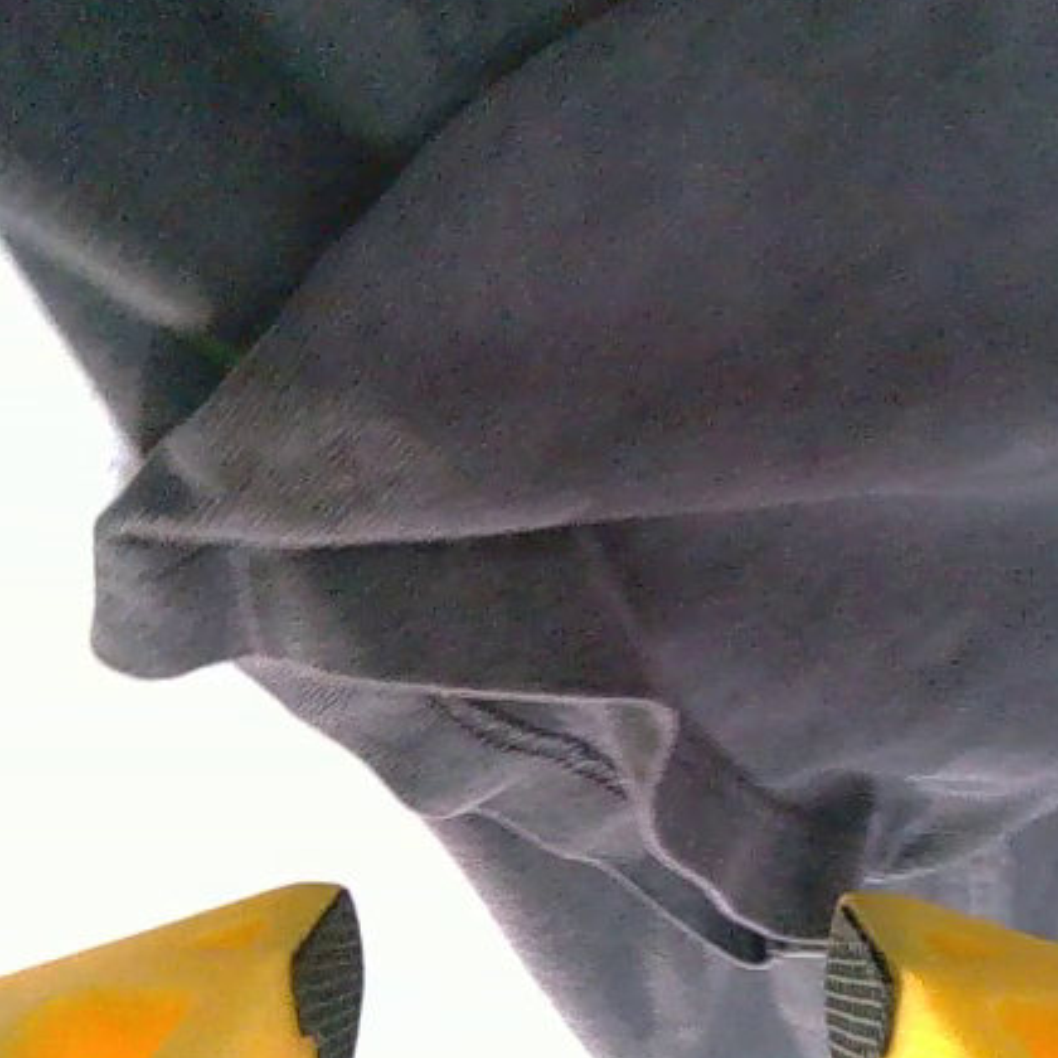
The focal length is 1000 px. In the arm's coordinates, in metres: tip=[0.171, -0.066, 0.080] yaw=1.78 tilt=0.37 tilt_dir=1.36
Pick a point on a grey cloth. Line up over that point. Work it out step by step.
Grey cloth: pixel (807, 452)
Where the gripper would land: (491, 682)
Offset right in the picture ≈ 0.045 m
Offset up in the picture ≈ 0.022 m
Picture right, in the arm's axes = (cos(yaw), sin(yaw)) = (cos(1.78), sin(1.78)) = (-0.208, 0.978)
Picture up, in the arm's axes = (-sin(yaw), cos(yaw)) = (-0.978, -0.208)
Move = offset right · picture right + offset up · picture up = 0.045 · (-0.208, 0.978) + 0.022 · (-0.978, -0.208) = (-0.031, 0.039) m
New position = tip + move = (0.171, -0.066) + (-0.031, 0.039) = (0.140, -0.027) m
Length of the move = √((-0.031)² + 0.039²) = 0.050 m
Lined up already (within 0.02 m)? 0.050 ≥ 0.02, so no
